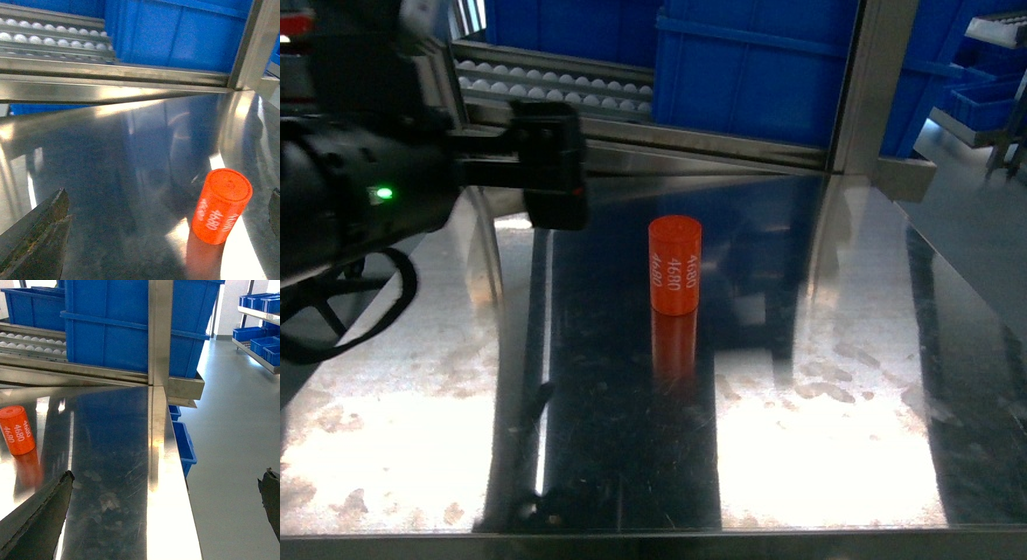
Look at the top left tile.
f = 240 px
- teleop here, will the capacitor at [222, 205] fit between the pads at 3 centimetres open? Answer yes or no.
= no
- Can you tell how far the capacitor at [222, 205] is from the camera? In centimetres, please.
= 23.3
